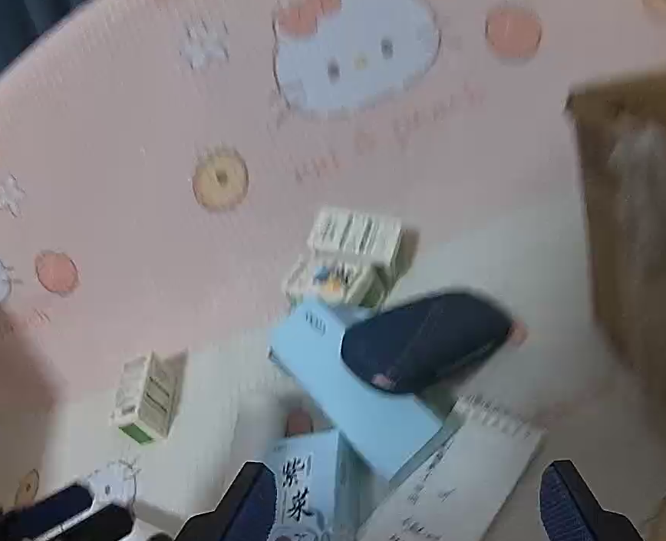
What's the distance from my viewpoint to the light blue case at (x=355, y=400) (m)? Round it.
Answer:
It's 0.34 m away.
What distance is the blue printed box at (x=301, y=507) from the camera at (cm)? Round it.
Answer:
30 cm.
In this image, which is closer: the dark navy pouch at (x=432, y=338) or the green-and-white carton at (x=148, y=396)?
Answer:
The dark navy pouch is nearer the lens.
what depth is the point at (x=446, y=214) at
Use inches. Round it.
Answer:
Roughly 20 in.
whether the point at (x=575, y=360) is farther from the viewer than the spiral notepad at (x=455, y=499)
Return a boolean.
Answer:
True
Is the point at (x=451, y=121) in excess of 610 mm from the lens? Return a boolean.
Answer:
False
